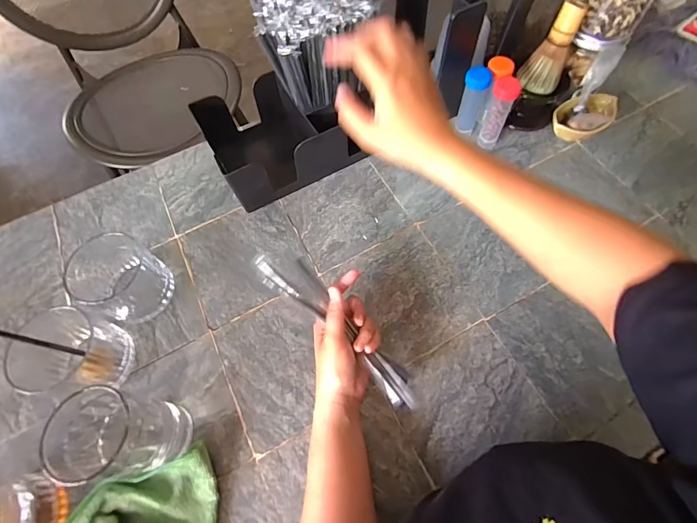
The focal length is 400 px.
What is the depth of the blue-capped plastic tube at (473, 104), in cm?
58.4
